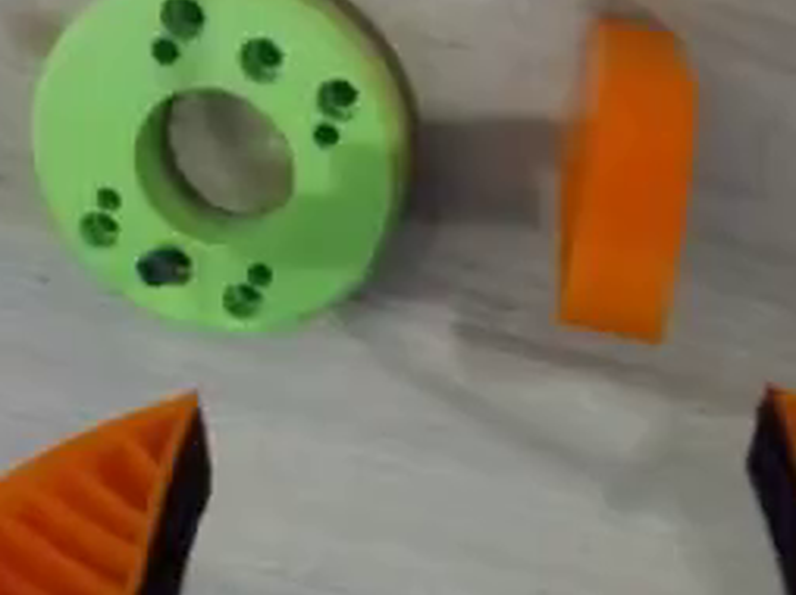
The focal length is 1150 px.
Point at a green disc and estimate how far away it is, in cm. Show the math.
Location: (220, 23)
Endpoints: (36, 145), (408, 145)
Size in pixels = 408 - 36 = 372 px
Real size ≈ 8.8 cm
Distance from the camera = focal length · real size / size in pixels = 1150 · 8.8 / 372 = 27.2 cm
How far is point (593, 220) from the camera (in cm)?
21.2
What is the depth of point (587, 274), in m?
0.208
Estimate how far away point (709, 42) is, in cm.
26.9
